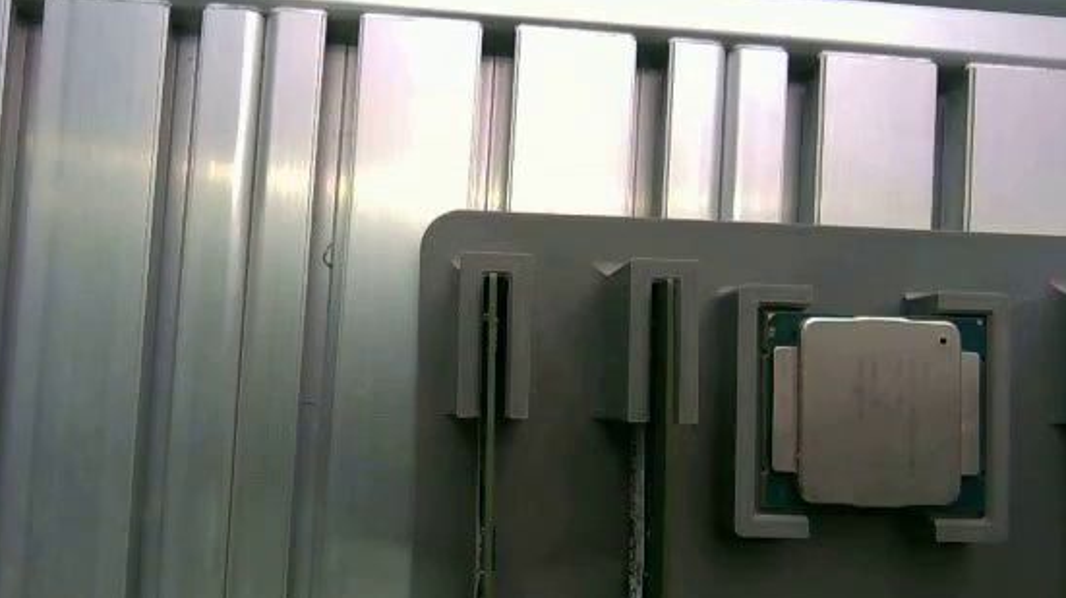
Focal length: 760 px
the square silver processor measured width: 4 centimetres
